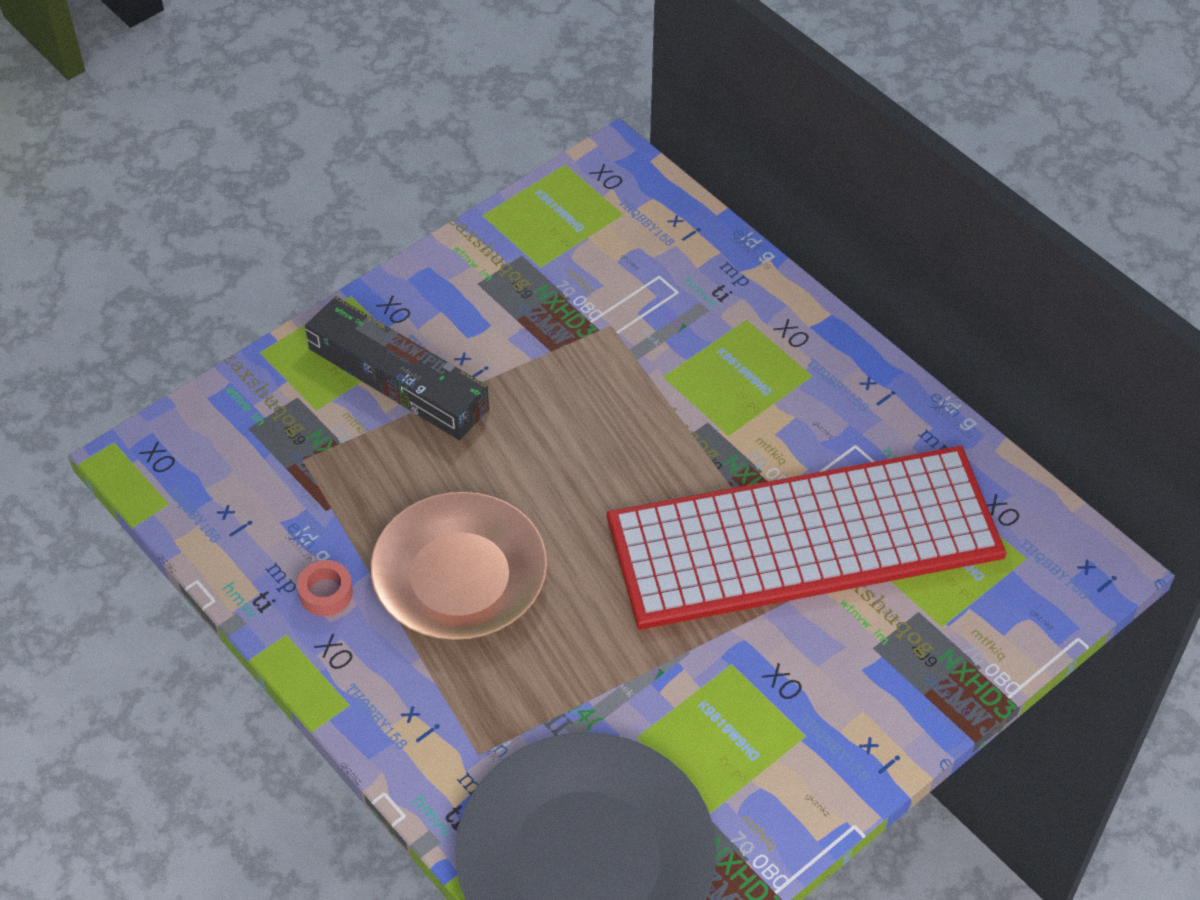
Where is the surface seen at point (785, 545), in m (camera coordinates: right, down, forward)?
(0.175, 0.090, 1.952)

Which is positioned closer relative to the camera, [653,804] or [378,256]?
[653,804]

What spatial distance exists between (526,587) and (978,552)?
16.84 inches

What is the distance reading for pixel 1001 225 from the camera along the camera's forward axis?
1.97 metres

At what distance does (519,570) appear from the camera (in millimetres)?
1944

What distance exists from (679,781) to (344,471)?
1.549 ft

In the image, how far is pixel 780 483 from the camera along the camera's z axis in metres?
2.00

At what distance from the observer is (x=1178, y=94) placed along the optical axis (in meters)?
3.55

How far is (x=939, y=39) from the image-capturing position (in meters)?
3.63

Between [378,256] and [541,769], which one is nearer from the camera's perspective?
[541,769]

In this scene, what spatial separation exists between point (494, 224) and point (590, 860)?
0.75m

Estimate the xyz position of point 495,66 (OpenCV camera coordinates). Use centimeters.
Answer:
(-18.1, -66.6, 358.8)

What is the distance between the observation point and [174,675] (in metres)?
2.87

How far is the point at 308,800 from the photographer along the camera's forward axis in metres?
2.76

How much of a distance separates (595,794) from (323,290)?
163.2 cm

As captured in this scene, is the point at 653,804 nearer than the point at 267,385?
Yes

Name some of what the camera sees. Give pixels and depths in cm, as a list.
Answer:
- plate (458, 565): 195.3 cm

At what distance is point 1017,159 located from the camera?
3459 millimetres
